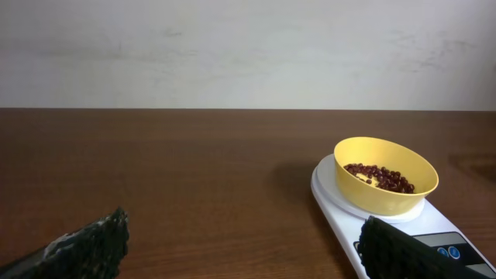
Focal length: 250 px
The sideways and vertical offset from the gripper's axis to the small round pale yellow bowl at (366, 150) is 171mm to the right and 102mm down.
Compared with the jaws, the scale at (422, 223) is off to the right.
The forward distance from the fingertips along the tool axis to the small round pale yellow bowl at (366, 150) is 250mm.
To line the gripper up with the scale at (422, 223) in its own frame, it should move 217mm to the right and 157mm down.
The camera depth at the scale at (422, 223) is 310mm.
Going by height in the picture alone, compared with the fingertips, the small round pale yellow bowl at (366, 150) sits higher.
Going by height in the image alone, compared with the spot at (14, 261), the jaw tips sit higher.
